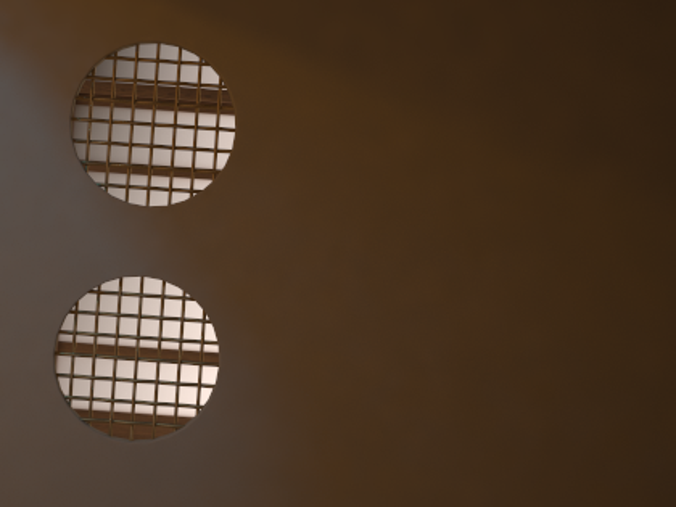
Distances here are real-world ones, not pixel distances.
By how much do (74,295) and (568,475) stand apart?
4.34 feet

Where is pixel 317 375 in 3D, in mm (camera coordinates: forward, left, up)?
(3628, 53, -308)

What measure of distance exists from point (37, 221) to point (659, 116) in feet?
5.21

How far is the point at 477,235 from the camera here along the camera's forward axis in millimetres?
3672

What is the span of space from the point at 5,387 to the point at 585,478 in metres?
1.48

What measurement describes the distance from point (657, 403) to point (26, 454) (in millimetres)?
1593

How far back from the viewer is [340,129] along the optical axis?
3.63m

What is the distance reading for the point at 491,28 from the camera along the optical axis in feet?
12.1

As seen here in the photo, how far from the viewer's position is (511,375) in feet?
12.1

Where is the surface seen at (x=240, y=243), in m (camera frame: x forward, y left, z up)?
(3.60, 0.25, 0.02)

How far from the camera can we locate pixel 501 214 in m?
3.68

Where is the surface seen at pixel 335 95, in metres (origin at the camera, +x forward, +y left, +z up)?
(3.63, 0.01, 0.40)

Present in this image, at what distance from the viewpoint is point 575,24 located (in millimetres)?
3700

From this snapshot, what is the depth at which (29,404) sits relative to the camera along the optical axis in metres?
3.54

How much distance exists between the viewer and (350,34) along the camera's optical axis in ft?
11.9

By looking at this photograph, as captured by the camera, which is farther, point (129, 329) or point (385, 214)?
point (129, 329)

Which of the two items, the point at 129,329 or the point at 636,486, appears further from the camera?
the point at 129,329

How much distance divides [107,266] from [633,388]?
4.46 feet

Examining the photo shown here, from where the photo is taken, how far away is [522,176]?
369cm

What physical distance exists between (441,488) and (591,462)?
38cm

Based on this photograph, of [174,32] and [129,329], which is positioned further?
[129,329]
